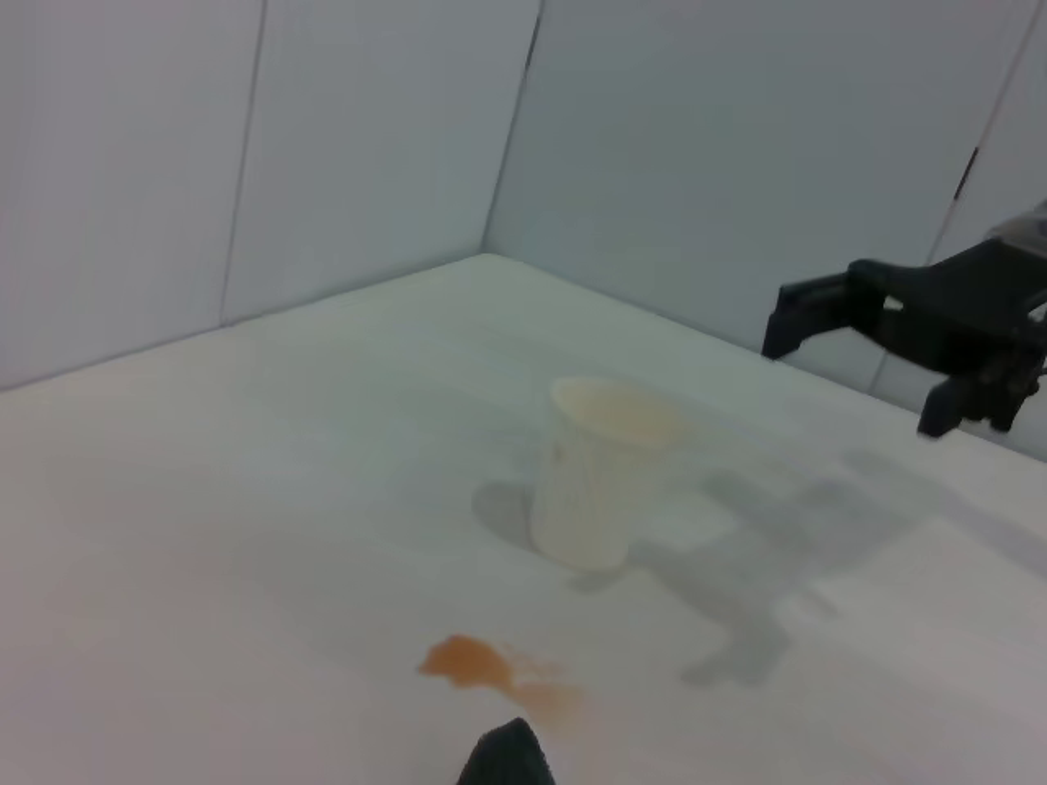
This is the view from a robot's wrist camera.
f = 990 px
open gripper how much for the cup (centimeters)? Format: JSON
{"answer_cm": 5.7}
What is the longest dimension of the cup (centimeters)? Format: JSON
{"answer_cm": 9.9}
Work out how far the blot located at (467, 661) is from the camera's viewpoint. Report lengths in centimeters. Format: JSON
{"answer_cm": 41.8}
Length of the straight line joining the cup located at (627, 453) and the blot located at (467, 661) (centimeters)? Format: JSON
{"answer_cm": 12.2}
